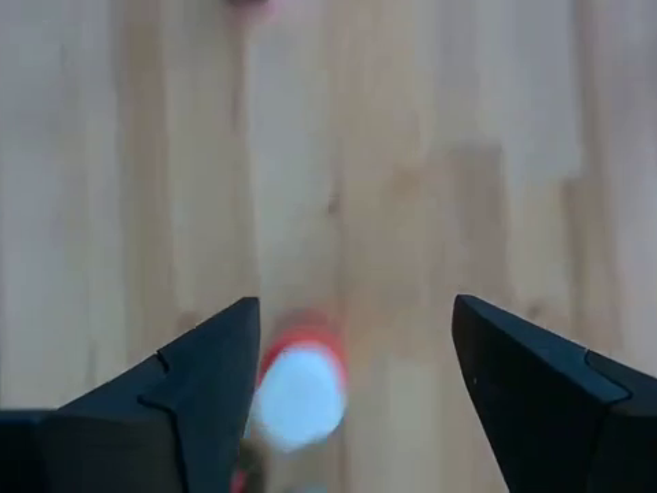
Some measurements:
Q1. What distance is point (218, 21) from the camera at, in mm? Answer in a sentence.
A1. The depth of point (218, 21) is 235 mm.

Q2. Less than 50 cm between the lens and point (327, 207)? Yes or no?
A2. yes

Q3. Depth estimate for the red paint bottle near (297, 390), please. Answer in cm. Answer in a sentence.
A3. The camera sees the red paint bottle near (297, 390) at a depth of 13.5 cm.

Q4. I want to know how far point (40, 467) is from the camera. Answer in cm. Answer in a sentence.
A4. Measured from the camera, point (40, 467) is 3.5 cm away.

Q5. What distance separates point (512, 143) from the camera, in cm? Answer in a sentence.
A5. In camera coordinates, point (512, 143) has a depth of 23.5 cm.

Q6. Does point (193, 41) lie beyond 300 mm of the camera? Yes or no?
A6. no

